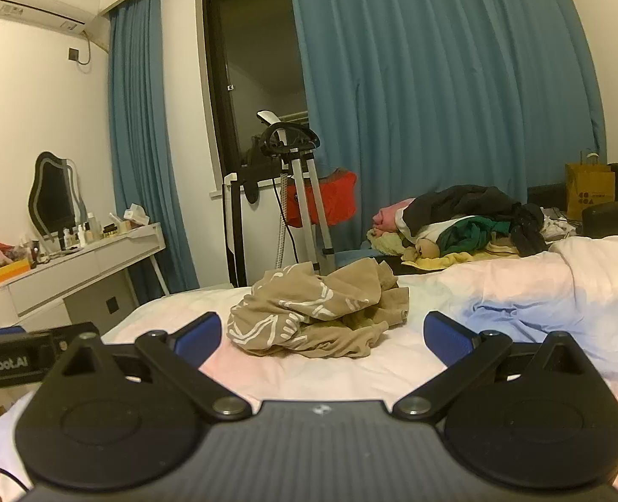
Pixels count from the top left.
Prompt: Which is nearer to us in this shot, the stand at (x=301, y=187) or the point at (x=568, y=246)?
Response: the point at (x=568, y=246)

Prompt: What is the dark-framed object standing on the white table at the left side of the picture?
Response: a mirror

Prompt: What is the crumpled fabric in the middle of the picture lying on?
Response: It is lying on a bed with pale, light-coloured bedding.

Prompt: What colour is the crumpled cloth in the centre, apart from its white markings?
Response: brown or tan

